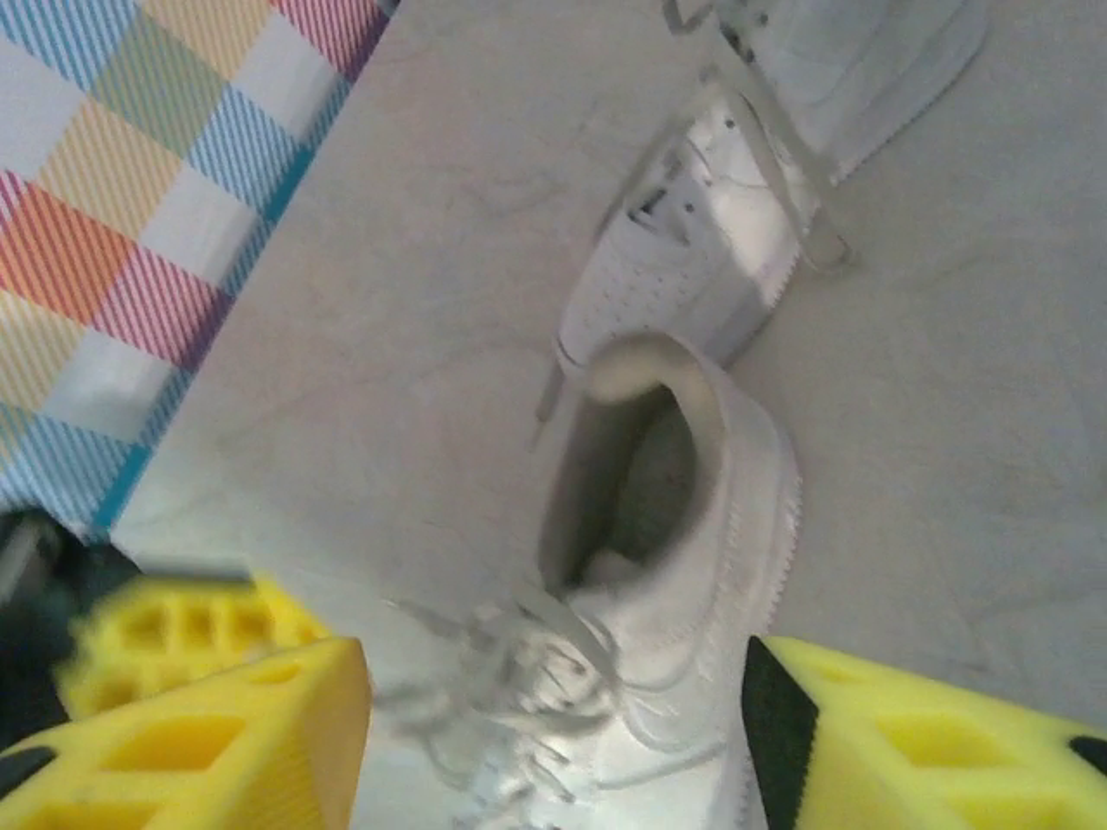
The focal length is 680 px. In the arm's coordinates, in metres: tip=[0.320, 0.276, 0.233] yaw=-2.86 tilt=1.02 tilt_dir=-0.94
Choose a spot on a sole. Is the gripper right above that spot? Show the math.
Sole: pixel (902, 104)
Going straight down, the gripper lands at: (829, 727)
Offset right in the image ≈ 0.088 m
Offset up in the image ≈ 0.272 m
Image right, in the arm's axes = (cos(yaw), sin(yaw)) = (cos(-2.86), sin(-2.86)) = (-0.961, -0.278)
Image up, in the arm's axes = (-sin(yaw), cos(yaw)) = (0.278, -0.961)
Move = offset right * image right + offset up * image up = 0.088 * (-0.961, -0.278) + 0.272 * (0.278, -0.961) = (-0.009, -0.286) m
Goal = tip + move = (0.320, 0.276) + (-0.009, -0.286) = (0.311, -0.010) m
Length of the move = sqrt((-0.009)^2 + (-0.286)^2) = 0.286 m
Lined up (within 0.02 m)? 0.286 >= 0.02, so no
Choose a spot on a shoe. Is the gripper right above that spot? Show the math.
Shoe: pixel (813, 85)
Going straight down, the gripper lands at: (829, 727)
Offset right in the image ≈ 0.052 m (measured parallel to the ground, though from here the point appears left of the landing spot)
Offset up in the image ≈ 0.241 m
Image right, in the arm's axes = (cos(yaw), sin(yaw)) = (cos(-2.86), sin(-2.86)) = (-0.961, -0.278)
Image up, in the arm's axes = (-sin(yaw), cos(yaw)) = (0.278, -0.961)
Move = offset right * image right + offset up * image up = 0.052 * (-0.961, -0.278) + 0.241 * (0.278, -0.961) = (0.017, -0.246) m
Goal = tip + move = (0.320, 0.276) + (0.017, -0.246) = (0.337, 0.030) m
Length of the move = sqrt(0.017^2 + (-0.246)^2) = 0.247 m
Lined up (within 0.02 m)? 0.247 >= 0.02, so no
